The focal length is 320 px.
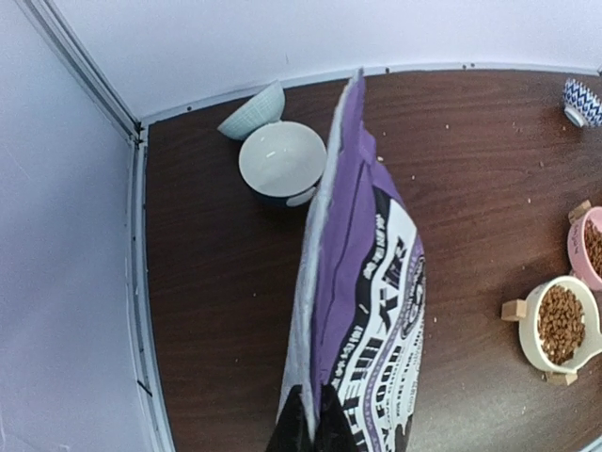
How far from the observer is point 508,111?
0.475 m

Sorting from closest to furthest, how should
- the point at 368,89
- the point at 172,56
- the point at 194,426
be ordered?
the point at 194,426 → the point at 172,56 → the point at 368,89

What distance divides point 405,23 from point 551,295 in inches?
18.86

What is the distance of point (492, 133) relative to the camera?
1.503 ft

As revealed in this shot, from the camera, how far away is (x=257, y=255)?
40.7 centimetres

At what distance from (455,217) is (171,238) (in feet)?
1.317

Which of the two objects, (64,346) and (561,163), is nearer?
(64,346)

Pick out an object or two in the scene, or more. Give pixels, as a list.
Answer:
- purple bag (362, 283)

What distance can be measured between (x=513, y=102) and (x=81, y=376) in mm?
805

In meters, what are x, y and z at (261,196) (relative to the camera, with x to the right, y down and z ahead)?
(-0.057, -0.048, 0.375)

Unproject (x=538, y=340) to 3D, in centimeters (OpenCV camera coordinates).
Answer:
(28.0, 12.7, 30.3)

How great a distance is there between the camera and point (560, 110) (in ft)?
1.568

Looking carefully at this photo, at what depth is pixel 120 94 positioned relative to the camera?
17.56 inches

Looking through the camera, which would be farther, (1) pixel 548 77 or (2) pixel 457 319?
(1) pixel 548 77

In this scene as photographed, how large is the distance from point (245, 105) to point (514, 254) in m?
0.423

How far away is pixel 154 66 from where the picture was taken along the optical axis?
0.419 meters

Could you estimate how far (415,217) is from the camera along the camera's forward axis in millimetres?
414

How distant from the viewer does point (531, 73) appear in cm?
51.2
